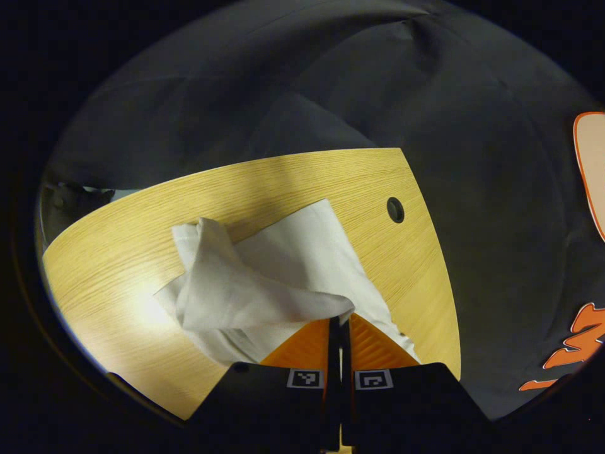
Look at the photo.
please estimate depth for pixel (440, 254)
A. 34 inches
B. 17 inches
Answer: B
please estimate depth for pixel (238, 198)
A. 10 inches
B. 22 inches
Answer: A
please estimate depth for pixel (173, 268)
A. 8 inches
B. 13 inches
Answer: A
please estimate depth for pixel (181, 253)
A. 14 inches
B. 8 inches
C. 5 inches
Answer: B
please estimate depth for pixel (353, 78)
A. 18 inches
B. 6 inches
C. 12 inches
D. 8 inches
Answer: C
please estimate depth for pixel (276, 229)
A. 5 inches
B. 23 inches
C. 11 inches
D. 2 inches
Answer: C
